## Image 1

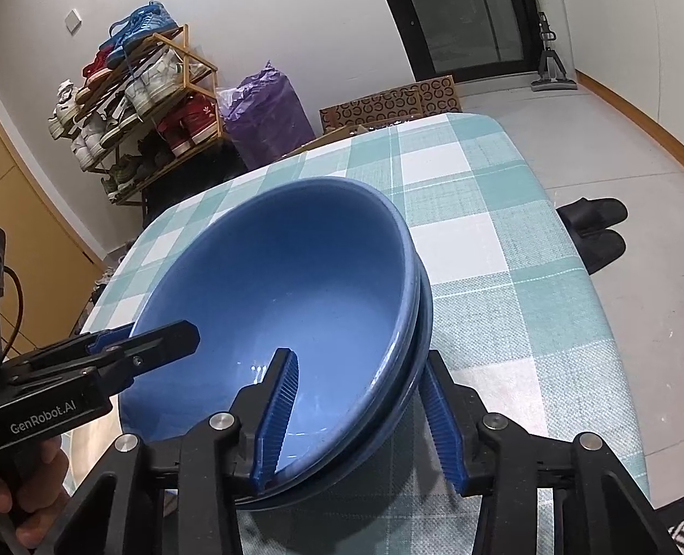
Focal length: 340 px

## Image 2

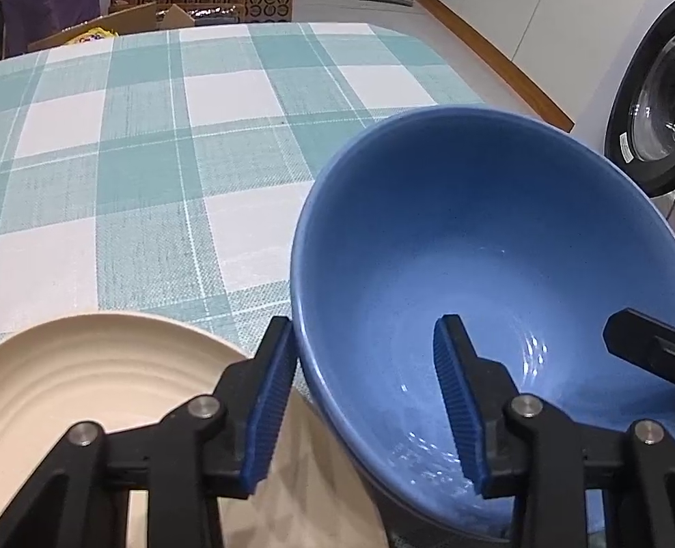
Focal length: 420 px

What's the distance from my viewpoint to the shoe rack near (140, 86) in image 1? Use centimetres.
80.7 cm
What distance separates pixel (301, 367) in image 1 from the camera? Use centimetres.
18.1 cm
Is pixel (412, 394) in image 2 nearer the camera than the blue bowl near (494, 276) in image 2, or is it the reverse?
Pixel (412, 394) in image 2
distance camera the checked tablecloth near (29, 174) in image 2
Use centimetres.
24.1 cm
